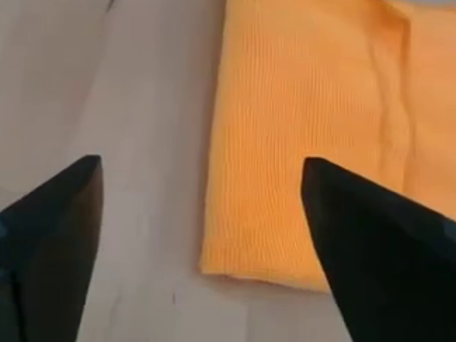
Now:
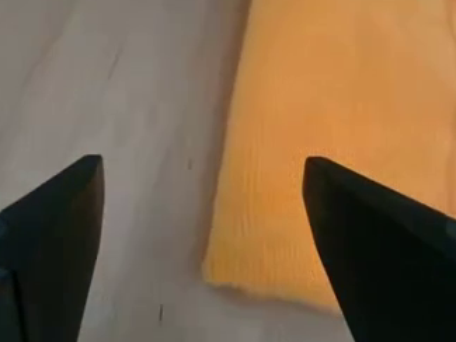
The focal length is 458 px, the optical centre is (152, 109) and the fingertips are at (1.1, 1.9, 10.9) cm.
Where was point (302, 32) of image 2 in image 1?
[258, 86]
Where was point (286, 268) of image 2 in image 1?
[269, 257]
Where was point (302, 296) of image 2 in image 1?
[283, 279]
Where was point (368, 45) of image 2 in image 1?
[308, 90]
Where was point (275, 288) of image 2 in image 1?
[260, 274]
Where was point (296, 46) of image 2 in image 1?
[254, 97]
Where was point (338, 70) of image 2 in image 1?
[287, 110]
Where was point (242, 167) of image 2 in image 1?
[223, 186]
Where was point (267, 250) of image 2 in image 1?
[252, 244]
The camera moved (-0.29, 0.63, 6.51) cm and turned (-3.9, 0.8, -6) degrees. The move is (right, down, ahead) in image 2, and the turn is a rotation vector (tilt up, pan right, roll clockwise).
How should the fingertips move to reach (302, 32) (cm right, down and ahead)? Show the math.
In image 1: (258, 86)
Lens distortion: small
Without the rotation = (258, 86) rotated by (3.9, -0.8, 6) degrees = (255, 66)
Shift in x = 255 - 302 = -47 px
Pixels from centre = 255 - 152 = 103 px
Depth = (focal length * move right - pixels from centre * move ahead) / shift = (458 * (-0.29) - 103 * 6.51) / (-47) = (-132.82 - 670.53) / (-47) = -803.35 / (-47) = 17.1 cm
Right of the camera = (x - centre x) * depth / focal length = (302 - 152) * 17.1 / 458 = 5.6 cm
Down from the camera = (y - centre y) * depth / focal length = (32 - 109) * 17.1 / 458 = -2.9 cm
Offset = (right, down, depth) - fingertips = (5.6, -2.9, 17.1) - (1.1, 1.9, 10.9) = (4.5, -4.8, 6.2) cm
Would the fingertips close on that exact spot? no
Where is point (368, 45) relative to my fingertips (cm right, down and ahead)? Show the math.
In image 1: (308, 90)
Lens distortion: small
Without the rotation = (308, 90) rotated by (3.9, -0.8, 6) degrees = (304, 75)
Shift in x = 304 - 368 = -64 px
Pixels from centre = 304 - 152 = 152 px
Depth = (focal length * move right - pixels from centre * move ahead) / shift = (458 * (-0.29) - 152 * 6.51) / (-64) = (-132.82 - 989.52) / (-64) = -1122.34 / (-64) = 17.5 cm
Right of the camera = (x - centre x) * depth / focal length = (368 - 152) * 17.5 / 458 = 8.3 cm
Down from the camera = (y - centre y) * depth / focal length = (45 - 109) * 17.5 / 458 = -2.4 cm
Offset = (right, down, depth) - fingertips = (8.3, -2.4, 17.5) - (1.1, 1.9, 10.9) = (7.2, -4.3, 6.6) cm
Would the fingertips close on that exact spot? no
